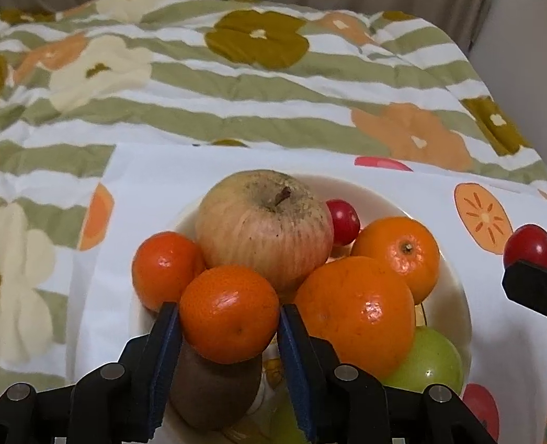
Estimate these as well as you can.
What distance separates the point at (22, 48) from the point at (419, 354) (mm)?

1089 mm

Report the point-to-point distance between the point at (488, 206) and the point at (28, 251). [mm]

603 mm

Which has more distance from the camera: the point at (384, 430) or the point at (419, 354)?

The point at (419, 354)

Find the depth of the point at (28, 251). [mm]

378 mm

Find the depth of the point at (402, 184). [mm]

278 mm

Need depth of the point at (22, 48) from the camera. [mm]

621 mm

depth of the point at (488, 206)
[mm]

286 mm

